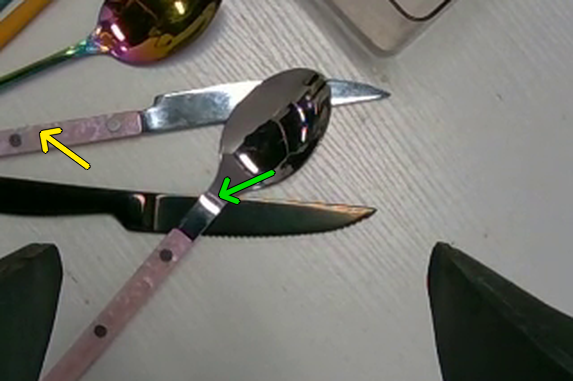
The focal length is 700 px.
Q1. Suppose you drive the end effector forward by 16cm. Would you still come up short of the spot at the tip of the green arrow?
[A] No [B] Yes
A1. A

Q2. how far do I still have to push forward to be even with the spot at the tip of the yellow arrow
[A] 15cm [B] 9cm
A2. A

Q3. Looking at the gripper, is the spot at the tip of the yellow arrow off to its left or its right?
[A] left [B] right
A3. A

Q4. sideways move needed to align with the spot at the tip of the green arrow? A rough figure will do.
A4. 2cm to the left.

